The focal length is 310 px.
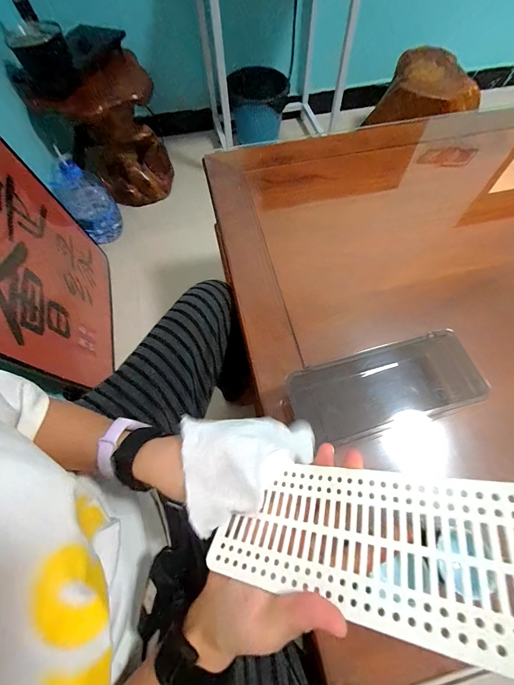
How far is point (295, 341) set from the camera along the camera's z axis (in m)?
0.64

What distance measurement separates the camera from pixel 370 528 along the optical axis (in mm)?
212

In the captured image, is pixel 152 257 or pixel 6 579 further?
pixel 152 257

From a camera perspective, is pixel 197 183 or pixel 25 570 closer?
pixel 25 570

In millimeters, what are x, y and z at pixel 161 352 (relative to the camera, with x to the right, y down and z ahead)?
(-160, 15, 527)

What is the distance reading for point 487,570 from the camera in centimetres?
17.2

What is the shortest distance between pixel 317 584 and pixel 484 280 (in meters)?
0.61

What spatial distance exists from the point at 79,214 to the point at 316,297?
99.7cm

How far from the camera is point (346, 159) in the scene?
0.72 m

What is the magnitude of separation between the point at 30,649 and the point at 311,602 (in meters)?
0.16

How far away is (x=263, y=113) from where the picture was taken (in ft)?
4.40

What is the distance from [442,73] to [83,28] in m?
1.24

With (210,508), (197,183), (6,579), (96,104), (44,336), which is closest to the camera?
(6,579)

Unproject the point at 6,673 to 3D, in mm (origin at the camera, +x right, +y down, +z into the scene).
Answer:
(-135, 179, 178)

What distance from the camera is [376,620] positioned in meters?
0.18

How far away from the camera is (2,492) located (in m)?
0.21

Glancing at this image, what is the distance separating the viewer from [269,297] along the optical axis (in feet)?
2.14

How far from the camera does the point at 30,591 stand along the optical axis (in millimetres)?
199

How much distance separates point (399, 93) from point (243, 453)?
1.44 metres

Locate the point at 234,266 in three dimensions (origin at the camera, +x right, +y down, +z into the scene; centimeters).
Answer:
(-4.8, -16.2, 65.4)

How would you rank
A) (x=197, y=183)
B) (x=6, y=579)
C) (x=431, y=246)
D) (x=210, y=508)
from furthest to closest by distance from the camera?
(x=197, y=183) → (x=431, y=246) → (x=210, y=508) → (x=6, y=579)

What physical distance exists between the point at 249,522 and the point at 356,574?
0.295 ft

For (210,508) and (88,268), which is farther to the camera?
(88,268)
